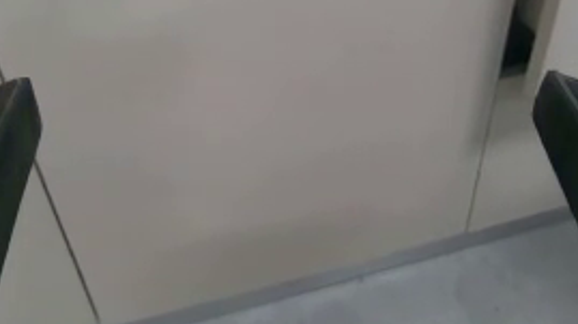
How far into the scene is the spot at 278,110, counting from the camera? -> 45.9 centimeters
i need the depth for the cabinet doors at pixel 241,13 -> 40.5 centimeters
Depth of the spot at 460,16 from the viewer? -> 44.8 centimeters
Say the depth of the spot at 273,112. -> 45.9 centimeters
How far does the spot at 559,7 lie from the point of view of this shot? -> 46.2 centimeters
